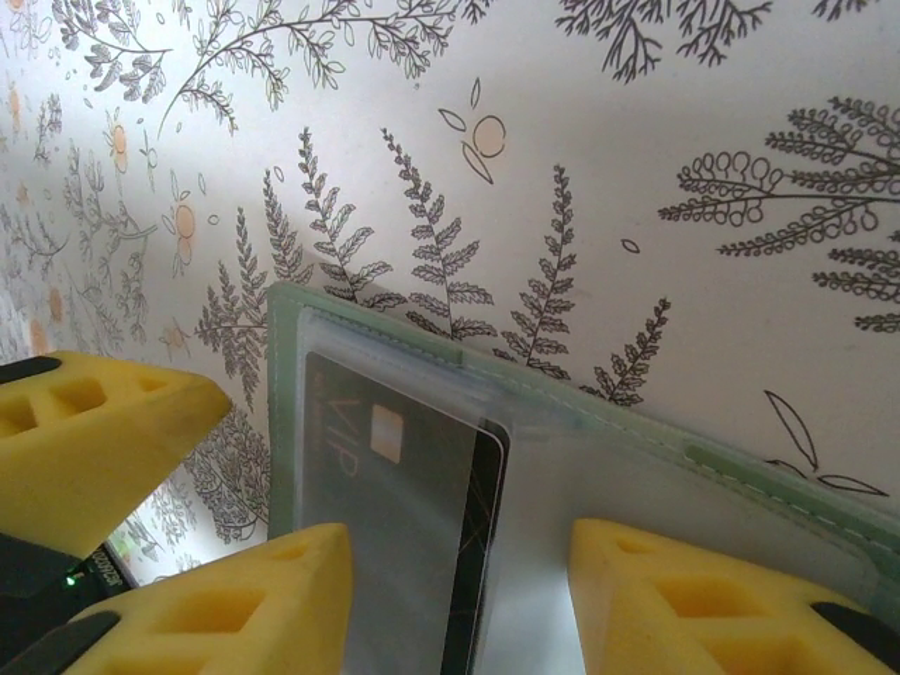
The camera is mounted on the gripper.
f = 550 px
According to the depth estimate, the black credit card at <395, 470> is twelve centimetres from the camera.
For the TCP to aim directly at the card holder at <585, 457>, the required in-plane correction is two centimetres to the right and one centimetre up.
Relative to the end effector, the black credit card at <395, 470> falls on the left.
